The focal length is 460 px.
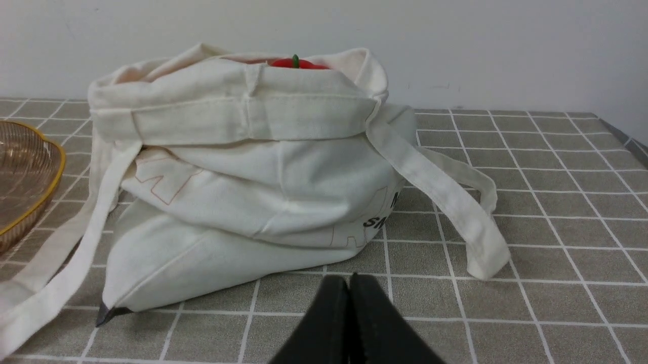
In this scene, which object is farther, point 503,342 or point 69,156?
point 69,156

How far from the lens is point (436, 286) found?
32.9cm

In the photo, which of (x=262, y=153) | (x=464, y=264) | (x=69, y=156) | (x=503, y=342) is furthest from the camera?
(x=69, y=156)

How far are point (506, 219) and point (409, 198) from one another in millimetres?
84

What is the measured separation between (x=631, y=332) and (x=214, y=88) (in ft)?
1.028

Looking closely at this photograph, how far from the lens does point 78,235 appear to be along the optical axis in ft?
1.165

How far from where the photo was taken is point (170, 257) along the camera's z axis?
0.278 m

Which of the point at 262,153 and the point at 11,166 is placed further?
the point at 11,166

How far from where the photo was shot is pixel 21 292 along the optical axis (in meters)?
0.308

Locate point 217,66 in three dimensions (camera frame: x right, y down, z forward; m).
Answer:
(-0.063, -0.071, 0.273)

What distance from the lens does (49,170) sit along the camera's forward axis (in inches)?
15.64

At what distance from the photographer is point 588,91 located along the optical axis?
1.852 feet

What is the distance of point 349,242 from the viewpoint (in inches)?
12.80

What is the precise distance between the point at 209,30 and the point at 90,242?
32.9cm

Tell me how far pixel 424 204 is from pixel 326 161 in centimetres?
15.9

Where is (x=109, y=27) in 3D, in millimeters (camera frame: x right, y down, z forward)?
(-248, -185, 532)

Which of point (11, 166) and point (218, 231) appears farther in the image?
point (11, 166)

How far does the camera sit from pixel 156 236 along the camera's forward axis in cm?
28.3

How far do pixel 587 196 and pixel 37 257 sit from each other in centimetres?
46.7

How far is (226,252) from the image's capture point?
0.939ft

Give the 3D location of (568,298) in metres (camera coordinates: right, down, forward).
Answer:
(0.174, 0.079, 0.326)

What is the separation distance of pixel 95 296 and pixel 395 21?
0.409 metres

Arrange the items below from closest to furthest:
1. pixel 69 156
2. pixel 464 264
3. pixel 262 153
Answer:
pixel 262 153 < pixel 464 264 < pixel 69 156
